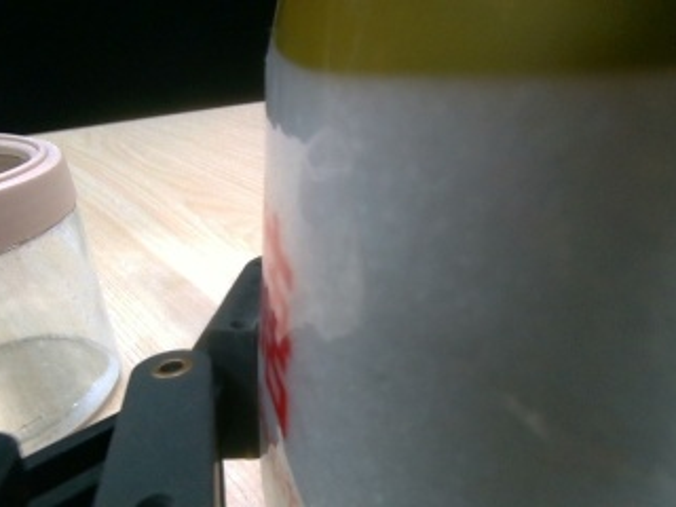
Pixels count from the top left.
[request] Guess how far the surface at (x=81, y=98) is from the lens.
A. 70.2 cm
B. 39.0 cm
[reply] A.
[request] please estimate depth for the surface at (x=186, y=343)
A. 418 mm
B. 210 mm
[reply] B.
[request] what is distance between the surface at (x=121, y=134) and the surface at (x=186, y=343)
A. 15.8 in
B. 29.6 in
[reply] A.
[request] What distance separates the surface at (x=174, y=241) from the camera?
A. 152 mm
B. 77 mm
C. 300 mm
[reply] C.
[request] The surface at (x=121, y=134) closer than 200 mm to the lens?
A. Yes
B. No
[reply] B.
